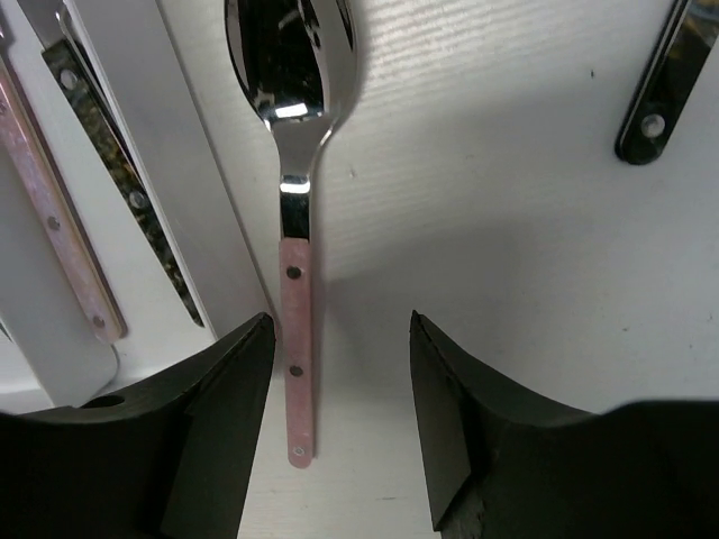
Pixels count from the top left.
Input: Let me check the distance from the pink spoon at (x=294, y=303) to the point at (x=288, y=277). Answer in a sentence.
Output: The distance of the pink spoon at (x=294, y=303) from the point at (x=288, y=277) is about 1.2 centimetres.
Input: Depth reading at the pink spoon at (x=294, y=303)? Answer in a sentence.
Output: In camera coordinates, the pink spoon at (x=294, y=303) has a depth of 17.7 centimetres.
Input: What's farther from the viewpoint: the point at (x=211, y=256) or the point at (x=342, y=39)? Answer in a sentence.
Output: Of the pair the point at (x=211, y=256) and the point at (x=342, y=39), the one farther out is the point at (x=211, y=256).
